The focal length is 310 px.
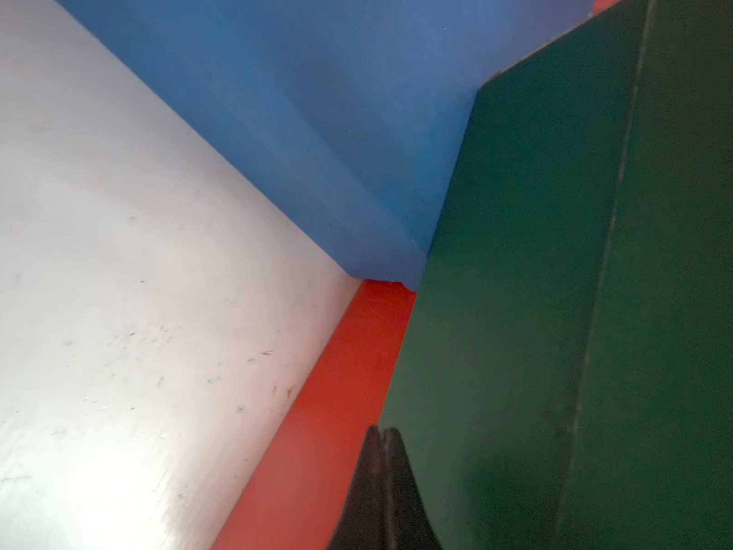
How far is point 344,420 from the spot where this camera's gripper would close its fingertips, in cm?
10.3

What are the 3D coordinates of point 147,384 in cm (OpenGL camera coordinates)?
(-13.0, -6.1, -18.8)

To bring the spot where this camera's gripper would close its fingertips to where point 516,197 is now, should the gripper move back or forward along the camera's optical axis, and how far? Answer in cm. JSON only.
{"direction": "forward", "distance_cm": 2.3}

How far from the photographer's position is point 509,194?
0.123 metres

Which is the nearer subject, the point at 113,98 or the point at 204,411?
the point at 113,98

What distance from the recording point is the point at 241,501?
215 millimetres

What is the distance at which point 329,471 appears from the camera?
0.178 meters

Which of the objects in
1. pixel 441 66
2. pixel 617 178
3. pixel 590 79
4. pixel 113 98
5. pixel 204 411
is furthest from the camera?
pixel 204 411

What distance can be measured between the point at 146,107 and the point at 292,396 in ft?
0.657

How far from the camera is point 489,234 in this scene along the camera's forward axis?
4.83 inches

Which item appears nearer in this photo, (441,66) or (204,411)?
(441,66)

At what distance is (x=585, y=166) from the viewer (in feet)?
0.334

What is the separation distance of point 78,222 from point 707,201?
0.848ft

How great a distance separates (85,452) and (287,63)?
0.703ft

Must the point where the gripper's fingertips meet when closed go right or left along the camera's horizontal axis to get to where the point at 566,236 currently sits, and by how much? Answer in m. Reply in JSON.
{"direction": "right", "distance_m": 0.062}

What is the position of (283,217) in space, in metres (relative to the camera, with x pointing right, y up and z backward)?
(-0.061, 0.040, -0.229)

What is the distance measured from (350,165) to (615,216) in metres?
0.093

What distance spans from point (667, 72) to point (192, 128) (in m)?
0.231

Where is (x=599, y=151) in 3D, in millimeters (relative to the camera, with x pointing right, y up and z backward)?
(79, 39, -100)

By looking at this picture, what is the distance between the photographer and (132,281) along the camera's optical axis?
183mm

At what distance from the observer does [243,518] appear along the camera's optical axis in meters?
0.205

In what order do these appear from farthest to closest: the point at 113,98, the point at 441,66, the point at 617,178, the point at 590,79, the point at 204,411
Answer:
the point at 204,411 → the point at 113,98 → the point at 441,66 → the point at 590,79 → the point at 617,178

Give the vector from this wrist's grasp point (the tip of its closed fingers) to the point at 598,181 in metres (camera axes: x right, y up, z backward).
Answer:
(0.072, 0.077, 0.000)

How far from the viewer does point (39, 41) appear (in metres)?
0.160

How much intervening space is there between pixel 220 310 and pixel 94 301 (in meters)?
0.063

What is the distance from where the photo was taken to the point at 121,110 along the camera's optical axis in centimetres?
17.8

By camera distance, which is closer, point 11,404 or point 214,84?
point 214,84
